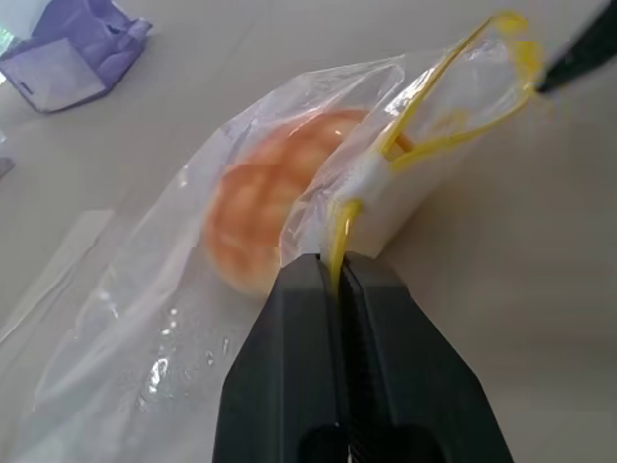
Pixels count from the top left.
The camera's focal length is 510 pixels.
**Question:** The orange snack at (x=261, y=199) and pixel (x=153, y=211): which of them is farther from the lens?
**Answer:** pixel (x=153, y=211)

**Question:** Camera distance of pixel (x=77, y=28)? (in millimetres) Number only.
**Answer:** 420

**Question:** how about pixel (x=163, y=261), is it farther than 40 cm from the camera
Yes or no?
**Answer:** no

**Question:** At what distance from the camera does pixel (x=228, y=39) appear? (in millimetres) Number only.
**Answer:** 427

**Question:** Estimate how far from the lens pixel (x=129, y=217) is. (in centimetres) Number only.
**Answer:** 28.3

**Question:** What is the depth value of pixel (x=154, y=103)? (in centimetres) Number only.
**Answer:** 39.2

